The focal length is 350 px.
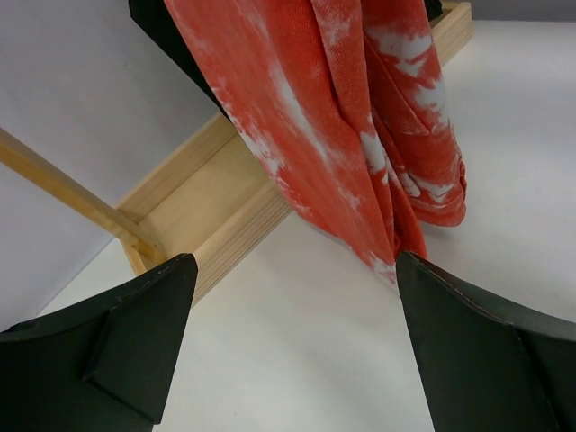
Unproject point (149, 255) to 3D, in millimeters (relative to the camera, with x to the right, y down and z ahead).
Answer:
(-195, 53, 479)

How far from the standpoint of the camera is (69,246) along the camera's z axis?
590mm

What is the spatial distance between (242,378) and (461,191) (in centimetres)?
27.3

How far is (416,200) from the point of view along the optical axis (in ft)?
0.928

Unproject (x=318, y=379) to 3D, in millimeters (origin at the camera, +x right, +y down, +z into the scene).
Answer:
(24, 152, 326)

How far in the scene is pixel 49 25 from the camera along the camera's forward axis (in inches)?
18.23

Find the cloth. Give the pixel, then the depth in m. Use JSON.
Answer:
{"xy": [360, 117], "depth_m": 0.168}

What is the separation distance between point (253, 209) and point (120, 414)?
1.124 ft

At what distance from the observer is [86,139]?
0.544 meters

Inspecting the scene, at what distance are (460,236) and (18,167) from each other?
440mm

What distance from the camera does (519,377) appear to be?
67mm

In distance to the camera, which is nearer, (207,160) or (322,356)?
(322,356)

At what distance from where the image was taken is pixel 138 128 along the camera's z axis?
0.586m

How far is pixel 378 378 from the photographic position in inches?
11.99

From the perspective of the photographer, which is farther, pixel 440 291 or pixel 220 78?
pixel 220 78

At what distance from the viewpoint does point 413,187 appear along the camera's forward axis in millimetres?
267

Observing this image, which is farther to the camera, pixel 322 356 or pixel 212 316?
pixel 212 316

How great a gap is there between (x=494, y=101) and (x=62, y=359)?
1.596 feet
